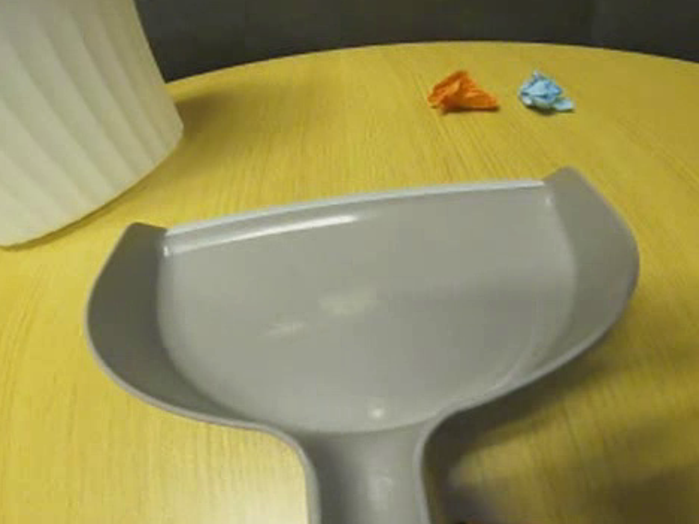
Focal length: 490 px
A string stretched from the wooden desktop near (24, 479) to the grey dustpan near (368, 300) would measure 7.9 inches.
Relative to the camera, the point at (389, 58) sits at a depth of 18.9 inches.
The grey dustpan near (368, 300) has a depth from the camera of 7.8 inches.
